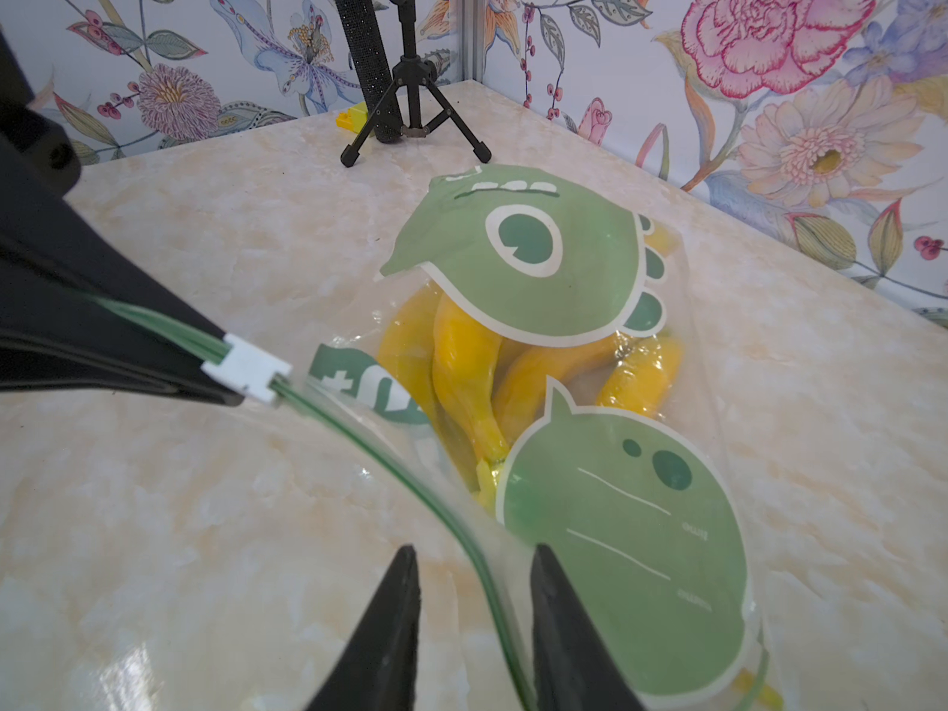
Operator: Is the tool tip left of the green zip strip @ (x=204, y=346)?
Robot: no
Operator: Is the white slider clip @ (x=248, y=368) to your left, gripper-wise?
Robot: yes
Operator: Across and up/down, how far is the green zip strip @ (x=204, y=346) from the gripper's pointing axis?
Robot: The alignment correction needed for the green zip strip @ (x=204, y=346) in the gripper frame is 54 mm to the left and 53 mm up.
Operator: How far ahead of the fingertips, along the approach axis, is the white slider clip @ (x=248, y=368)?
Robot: 7 mm.
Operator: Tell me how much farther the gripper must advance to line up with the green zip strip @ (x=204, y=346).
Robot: The green zip strip @ (x=204, y=346) is 6 mm ahead.
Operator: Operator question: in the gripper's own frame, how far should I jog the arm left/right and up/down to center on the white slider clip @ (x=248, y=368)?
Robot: In the gripper frame, pointing the fingers straight at the white slider clip @ (x=248, y=368) calls for a shift of 47 mm to the left and 48 mm up.
